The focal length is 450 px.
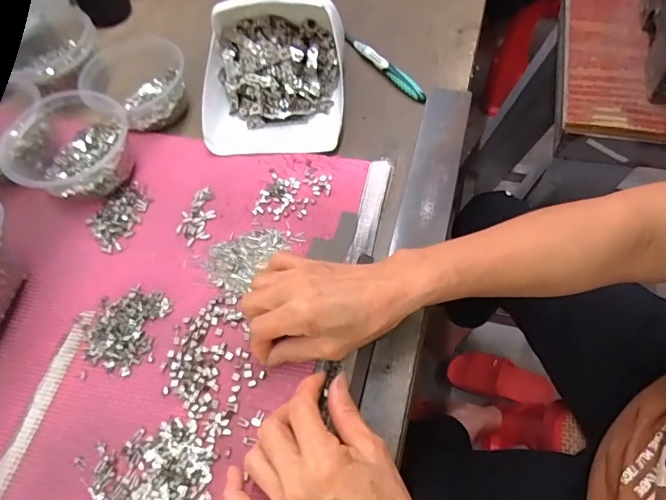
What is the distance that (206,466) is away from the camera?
1.147ft

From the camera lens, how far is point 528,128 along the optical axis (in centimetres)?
90.4

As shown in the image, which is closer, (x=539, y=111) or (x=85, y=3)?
(x=85, y=3)

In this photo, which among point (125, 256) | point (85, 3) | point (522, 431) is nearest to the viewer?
point (125, 256)

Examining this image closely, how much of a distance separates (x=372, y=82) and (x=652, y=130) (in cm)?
33.2

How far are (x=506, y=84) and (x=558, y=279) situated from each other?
1439 millimetres

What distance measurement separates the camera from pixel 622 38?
1.836 feet

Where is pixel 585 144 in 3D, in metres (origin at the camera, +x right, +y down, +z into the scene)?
(0.313, -0.130, 0.527)

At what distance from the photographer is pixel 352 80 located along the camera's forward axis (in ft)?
1.78

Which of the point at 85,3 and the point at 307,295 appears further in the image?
the point at 85,3

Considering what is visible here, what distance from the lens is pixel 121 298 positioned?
42.7 centimetres

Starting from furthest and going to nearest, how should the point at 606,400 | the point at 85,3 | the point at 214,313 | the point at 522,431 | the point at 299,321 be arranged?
the point at 522,431
the point at 85,3
the point at 606,400
the point at 214,313
the point at 299,321

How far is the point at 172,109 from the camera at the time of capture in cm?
52.9

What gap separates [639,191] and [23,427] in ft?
1.73

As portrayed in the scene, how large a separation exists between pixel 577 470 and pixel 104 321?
524 millimetres

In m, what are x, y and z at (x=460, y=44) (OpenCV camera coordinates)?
(0.162, -0.260, 0.551)

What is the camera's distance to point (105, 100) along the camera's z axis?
478 mm

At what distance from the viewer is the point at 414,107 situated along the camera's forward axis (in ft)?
1.66

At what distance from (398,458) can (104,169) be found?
384 millimetres

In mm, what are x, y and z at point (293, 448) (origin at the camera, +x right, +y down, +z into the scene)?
(-25, 129, 299)

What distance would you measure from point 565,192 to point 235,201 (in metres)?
0.45

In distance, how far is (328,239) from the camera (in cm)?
42.9

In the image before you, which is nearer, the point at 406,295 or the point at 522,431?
the point at 406,295
